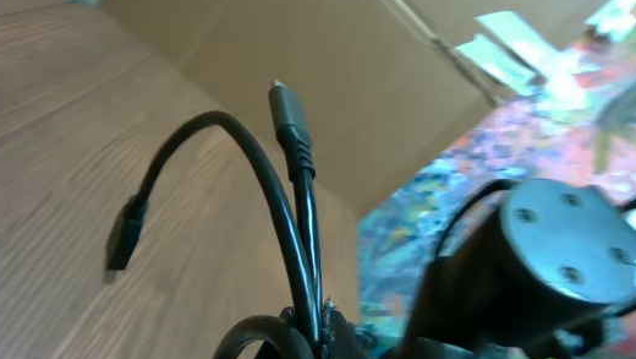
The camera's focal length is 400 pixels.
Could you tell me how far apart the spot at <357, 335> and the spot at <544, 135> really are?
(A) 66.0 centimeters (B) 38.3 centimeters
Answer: A
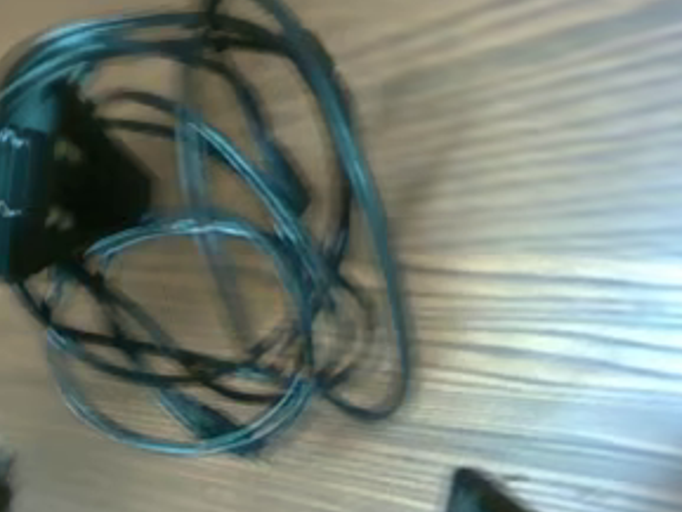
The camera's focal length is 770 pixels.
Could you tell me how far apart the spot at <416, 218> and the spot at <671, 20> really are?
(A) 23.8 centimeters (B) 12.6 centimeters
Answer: B
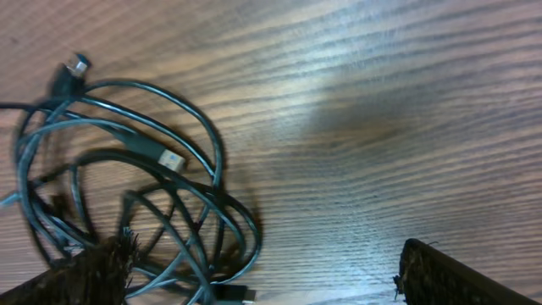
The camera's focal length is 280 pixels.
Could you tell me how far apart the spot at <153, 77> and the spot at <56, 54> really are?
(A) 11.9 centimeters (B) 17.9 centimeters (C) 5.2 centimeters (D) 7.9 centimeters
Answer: D
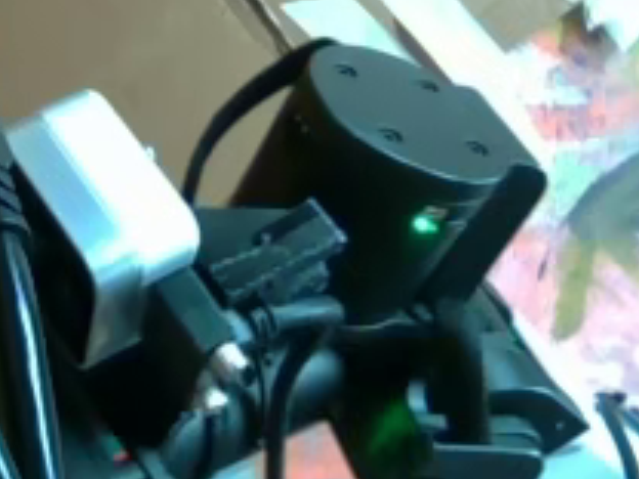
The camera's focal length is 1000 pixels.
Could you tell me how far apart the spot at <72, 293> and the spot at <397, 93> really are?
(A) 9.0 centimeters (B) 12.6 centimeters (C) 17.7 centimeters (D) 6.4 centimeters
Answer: B
